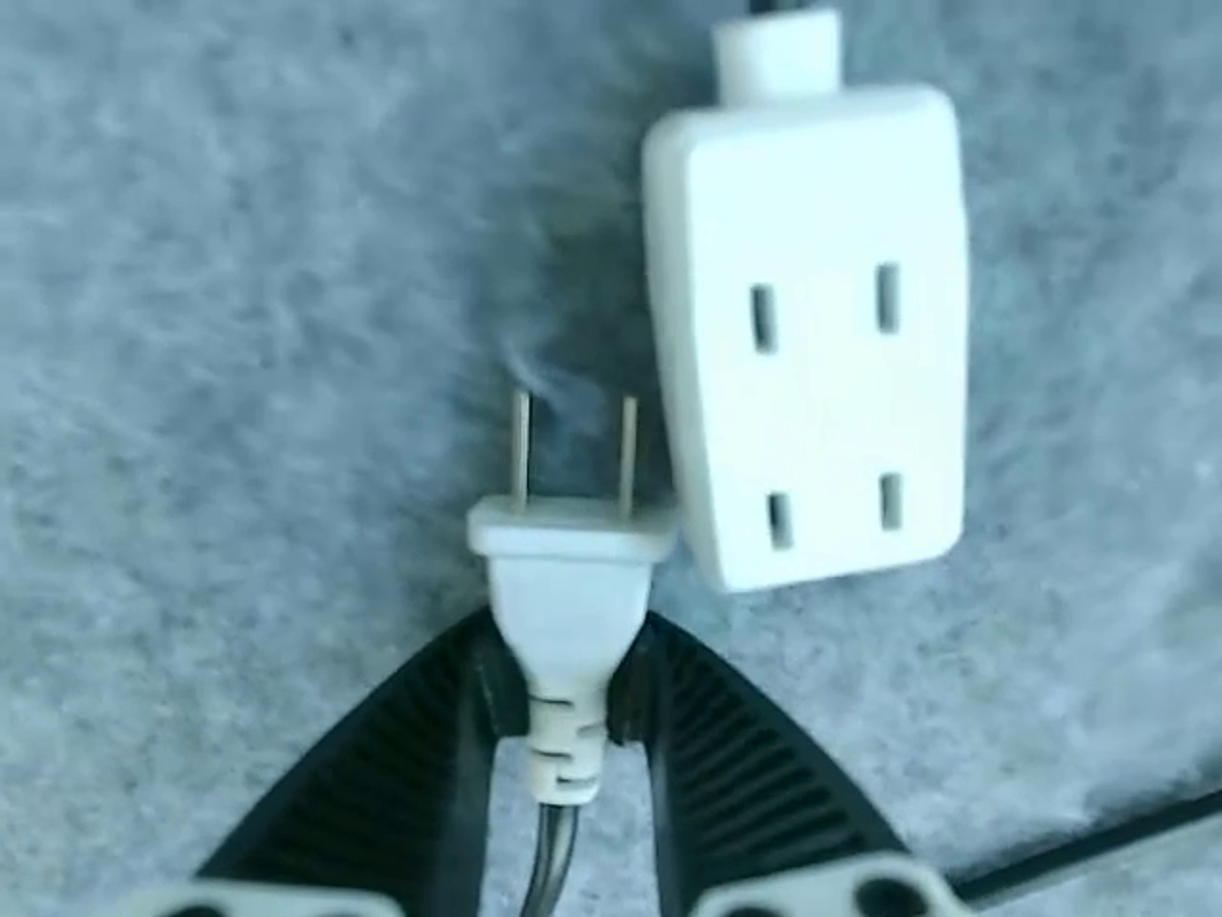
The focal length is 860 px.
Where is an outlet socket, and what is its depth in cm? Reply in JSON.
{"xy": [814, 335], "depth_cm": 8.1}
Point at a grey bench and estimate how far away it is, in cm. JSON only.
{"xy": [231, 285], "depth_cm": 9.4}
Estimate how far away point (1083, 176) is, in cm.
9.2
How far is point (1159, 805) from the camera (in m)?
0.129
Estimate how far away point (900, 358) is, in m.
0.082
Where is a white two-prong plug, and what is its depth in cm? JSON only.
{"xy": [568, 574], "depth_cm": 9.9}
